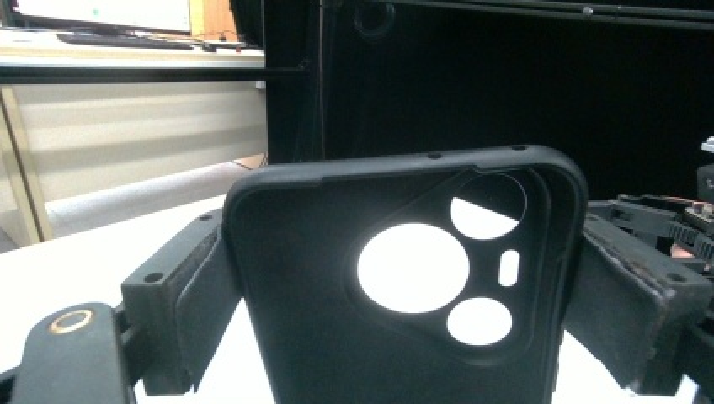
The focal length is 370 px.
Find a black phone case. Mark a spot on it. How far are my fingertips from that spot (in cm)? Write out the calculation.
Where the fingertips would meet: at (391, 222), depth ≈ 11.2 cm
Black phone case: at (351, 350), depth ≈ 9.1 cm
Ahead = object depth - fingertip depth = 9.1 - 11.2 = -2.1 cm
Right of the fingertips ≈ -1.2 cm
Down from the fingertips ≈ 3.1 cm
Straight-line distance = √(ahead² + right² + down²) = √((-2.1)² + (-1.2)² + 3.1²) = 3.9 cm
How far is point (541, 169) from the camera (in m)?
0.080
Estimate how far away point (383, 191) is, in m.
0.082
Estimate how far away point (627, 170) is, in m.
1.079
